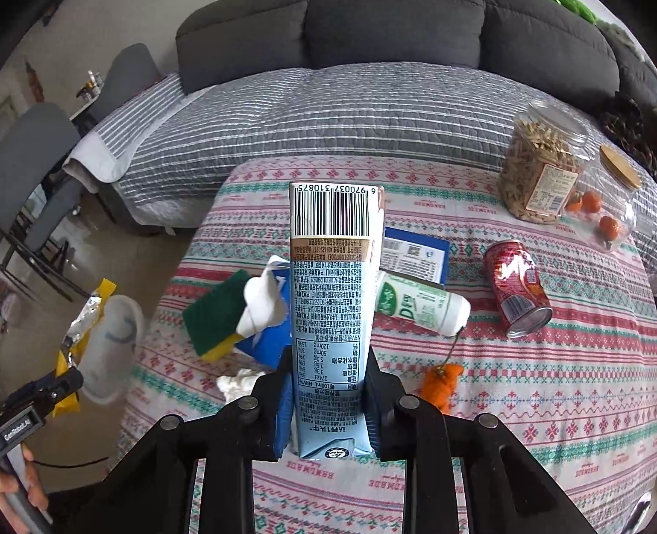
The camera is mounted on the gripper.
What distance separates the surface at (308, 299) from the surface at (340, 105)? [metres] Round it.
0.44 metres.
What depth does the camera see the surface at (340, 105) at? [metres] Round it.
0.41 metres.
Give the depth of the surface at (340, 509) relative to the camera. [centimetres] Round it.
14 centimetres.
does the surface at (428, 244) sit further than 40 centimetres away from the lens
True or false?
False.
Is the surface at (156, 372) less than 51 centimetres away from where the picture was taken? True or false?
True.
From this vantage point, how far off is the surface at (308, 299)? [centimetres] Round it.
9 centimetres.
